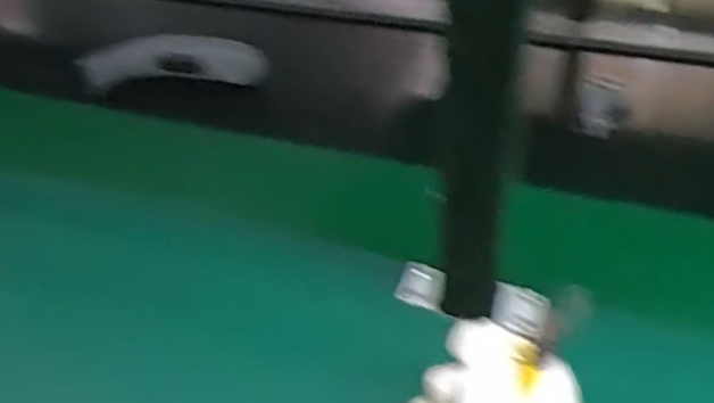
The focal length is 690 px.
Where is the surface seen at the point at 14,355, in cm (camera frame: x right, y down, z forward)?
(-32.3, 14.5, 64.9)

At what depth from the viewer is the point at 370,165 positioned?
0.72 metres

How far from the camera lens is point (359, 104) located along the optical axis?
1.00 m

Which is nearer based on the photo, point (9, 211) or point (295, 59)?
point (9, 211)

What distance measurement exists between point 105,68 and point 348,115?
34.1 cm

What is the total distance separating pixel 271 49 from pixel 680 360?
0.67m

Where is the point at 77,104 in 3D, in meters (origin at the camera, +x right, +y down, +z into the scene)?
(-0.318, -0.111, 0.784)

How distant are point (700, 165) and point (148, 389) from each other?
1.39 meters

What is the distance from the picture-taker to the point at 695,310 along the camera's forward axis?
592mm

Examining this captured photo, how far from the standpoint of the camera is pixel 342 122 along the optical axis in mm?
1018

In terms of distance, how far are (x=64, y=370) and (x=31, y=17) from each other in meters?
0.76

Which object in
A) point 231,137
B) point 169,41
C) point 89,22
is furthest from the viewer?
point 89,22

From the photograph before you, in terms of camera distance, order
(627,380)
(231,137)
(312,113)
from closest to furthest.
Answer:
(627,380), (231,137), (312,113)

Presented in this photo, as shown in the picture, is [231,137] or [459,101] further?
[459,101]

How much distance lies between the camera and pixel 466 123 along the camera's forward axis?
942 millimetres

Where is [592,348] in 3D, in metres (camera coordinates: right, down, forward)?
(0.216, 0.135, 0.632)

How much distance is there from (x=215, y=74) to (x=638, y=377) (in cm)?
57.2

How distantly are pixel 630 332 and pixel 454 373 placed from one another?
0.915ft

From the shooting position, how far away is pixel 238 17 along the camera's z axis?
101.4 centimetres

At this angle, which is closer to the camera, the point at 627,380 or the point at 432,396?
the point at 432,396

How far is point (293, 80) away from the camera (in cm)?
100.8

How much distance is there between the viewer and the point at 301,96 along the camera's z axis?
1.02 m

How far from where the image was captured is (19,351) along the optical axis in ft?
2.13
